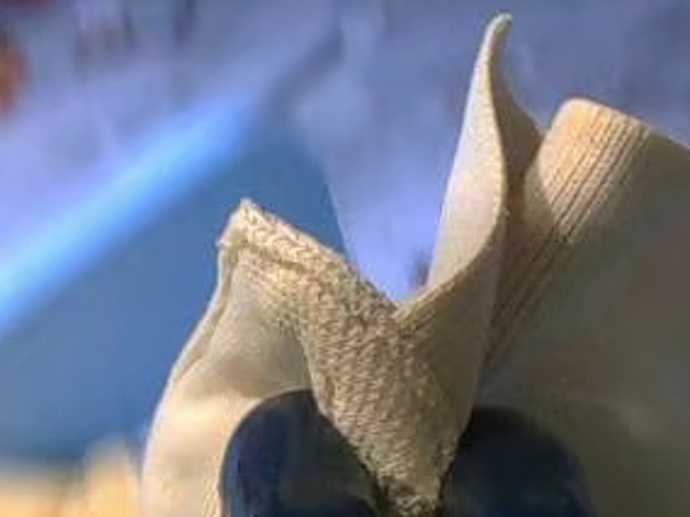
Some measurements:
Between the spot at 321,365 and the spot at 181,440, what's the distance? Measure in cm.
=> 5.1 centimetres
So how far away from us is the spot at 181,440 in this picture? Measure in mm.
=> 126 millimetres
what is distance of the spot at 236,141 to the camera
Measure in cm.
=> 36.4 centimetres
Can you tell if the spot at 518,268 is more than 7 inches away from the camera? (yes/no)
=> no
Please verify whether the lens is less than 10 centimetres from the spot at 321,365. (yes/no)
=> yes
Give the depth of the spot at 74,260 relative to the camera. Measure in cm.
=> 33.0 centimetres
